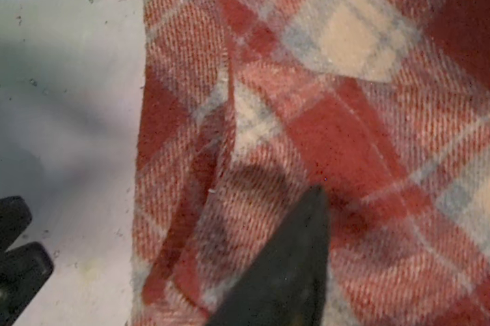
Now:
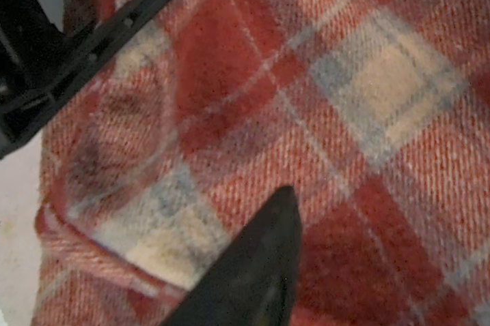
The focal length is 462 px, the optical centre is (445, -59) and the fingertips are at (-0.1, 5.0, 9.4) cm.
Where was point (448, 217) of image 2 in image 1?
out of view
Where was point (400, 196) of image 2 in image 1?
out of view
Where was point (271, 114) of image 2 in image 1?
[404, 230]
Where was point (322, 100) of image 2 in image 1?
[449, 226]
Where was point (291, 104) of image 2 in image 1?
[420, 232]
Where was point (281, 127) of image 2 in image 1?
[413, 247]
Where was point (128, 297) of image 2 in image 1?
out of view
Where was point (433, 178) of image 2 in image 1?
out of view
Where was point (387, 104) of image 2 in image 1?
out of view
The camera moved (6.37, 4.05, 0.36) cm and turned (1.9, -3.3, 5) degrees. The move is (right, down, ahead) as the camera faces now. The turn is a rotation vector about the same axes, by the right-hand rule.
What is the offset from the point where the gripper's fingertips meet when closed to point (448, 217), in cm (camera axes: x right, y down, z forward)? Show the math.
In image 1: out of view, so can't triangulate
Depth by eye ≈ 14.8 cm
Right of the camera ≈ 0.1 cm
Down from the camera ≈ 8.3 cm
Offset = (right, down, depth) − fingertips = (0.1, 8.3, 14.8) − (-0.1, 5.0, 9.4) = (0.2, 3.3, 5.4) cm
Would the fingertips close on that exact spot? no
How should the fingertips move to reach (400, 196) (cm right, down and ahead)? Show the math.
In image 1: out of view, so can't triangulate
Depth by eye ≈ 15.1 cm
Right of the camera ≈ -1.5 cm
Down from the camera ≈ 7.8 cm
Offset = (right, down, depth) − fingertips = (-1.5, 7.8, 15.1) − (-0.1, 5.0, 9.4) = (-1.4, 2.8, 5.7) cm
Would the fingertips close on that exact spot? no
